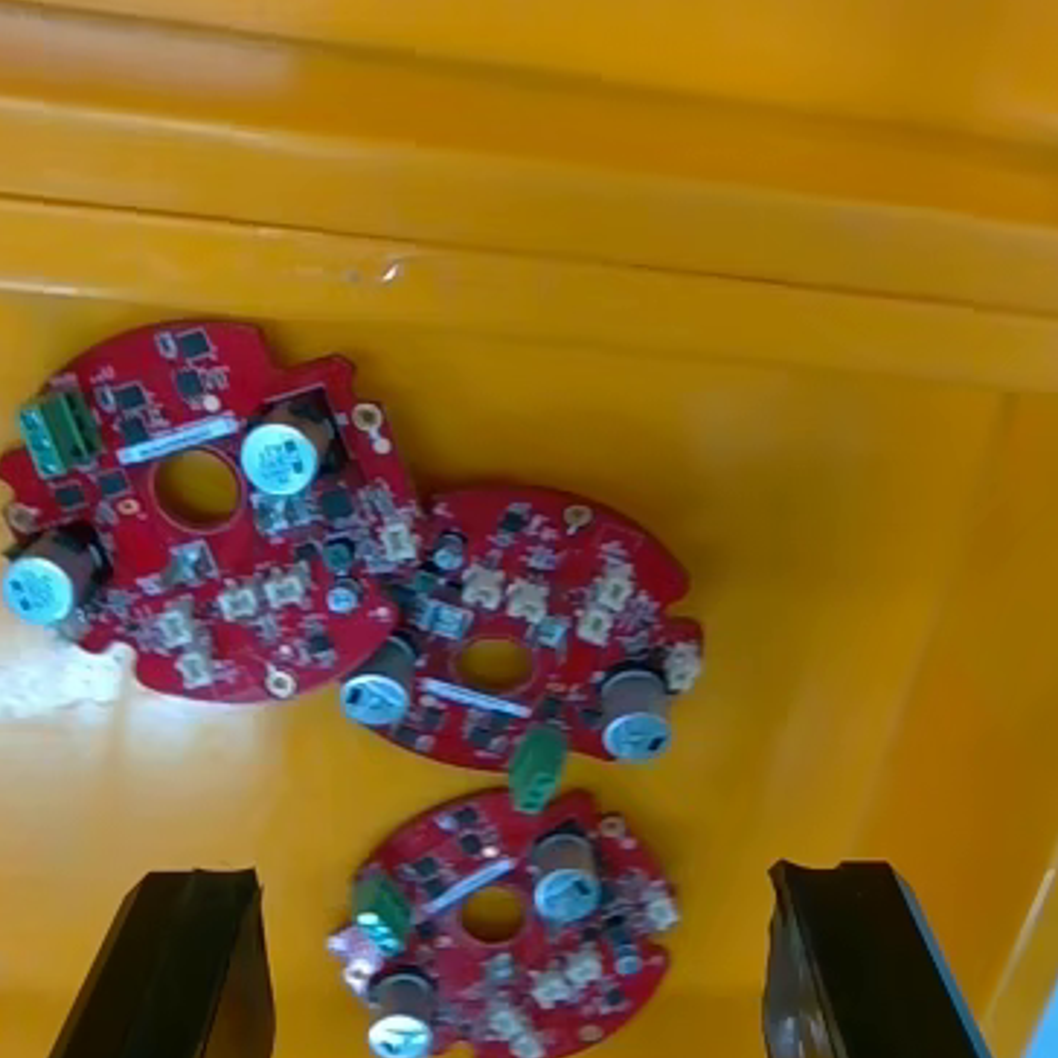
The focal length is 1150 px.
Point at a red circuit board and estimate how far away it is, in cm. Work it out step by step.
Pixel: (257, 603)
Edges: (147, 329), (278, 699)
Apparent size = √((278 − 147)² + (699 − 329)²) = 393 px
Actual size ≈ 9.1 cm
Distance = focal length × actual size ÷ apparent size = 1150 × 9.1 ÷ 393 = 26.6 cm
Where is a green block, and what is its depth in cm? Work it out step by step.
Pixel: (539, 762)
Edges: (525, 813), (547, 725)
Apparent size = √((547 − 525)² + (813 − 725)²) = 91 px
Actual size ≈ 2.2 cm
Distance = focal length × actual size ÷ apparent size = 1150 × 2.2 ÷ 91 = 27.8 cm
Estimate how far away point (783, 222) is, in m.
0.183
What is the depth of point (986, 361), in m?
0.197
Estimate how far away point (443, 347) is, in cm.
25.2
